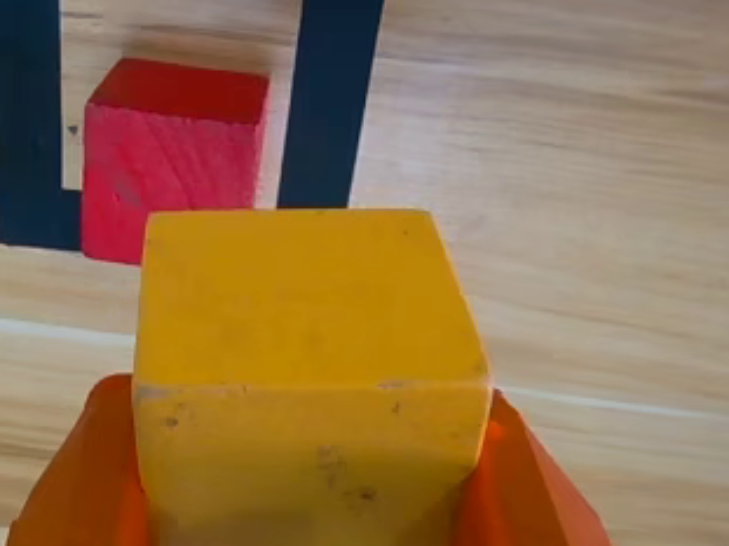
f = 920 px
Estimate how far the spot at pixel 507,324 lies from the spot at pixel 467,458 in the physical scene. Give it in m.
0.167
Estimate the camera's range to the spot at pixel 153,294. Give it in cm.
11.6
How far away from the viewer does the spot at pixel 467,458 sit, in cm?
11.6
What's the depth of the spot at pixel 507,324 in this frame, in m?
0.280
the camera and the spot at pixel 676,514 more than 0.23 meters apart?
Yes
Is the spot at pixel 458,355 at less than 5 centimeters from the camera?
No
